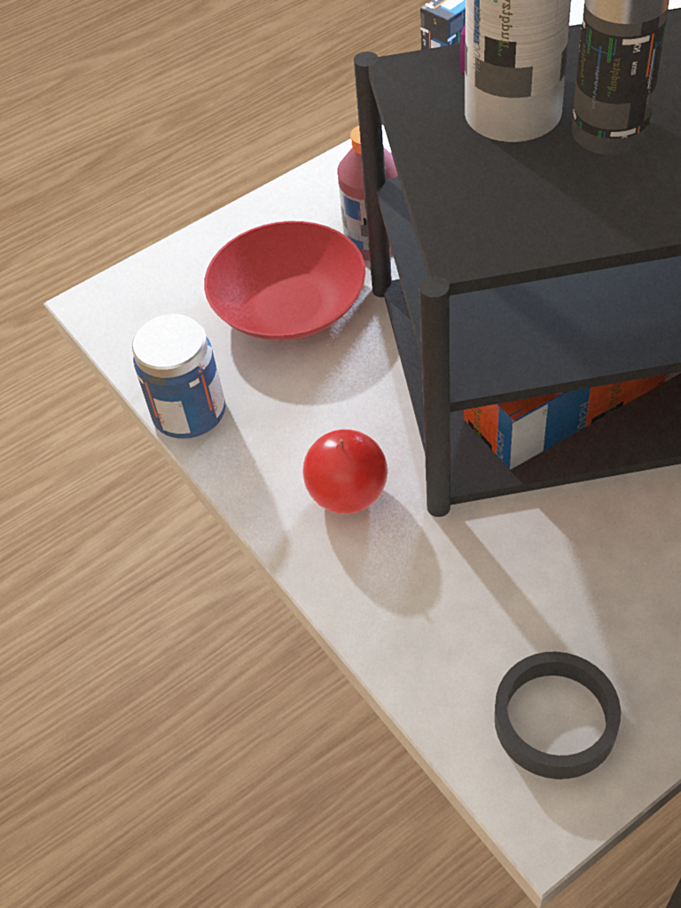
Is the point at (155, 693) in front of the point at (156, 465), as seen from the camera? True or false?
true
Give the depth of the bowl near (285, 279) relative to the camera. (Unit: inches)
47.4 inches
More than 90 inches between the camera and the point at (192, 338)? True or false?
false
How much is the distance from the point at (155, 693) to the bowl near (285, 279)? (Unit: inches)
34.0 inches
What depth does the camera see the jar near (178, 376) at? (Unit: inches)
40.2 inches
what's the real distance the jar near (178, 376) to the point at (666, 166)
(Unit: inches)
17.4 inches
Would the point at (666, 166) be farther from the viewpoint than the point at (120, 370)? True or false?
false
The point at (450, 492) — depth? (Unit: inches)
39.3 inches
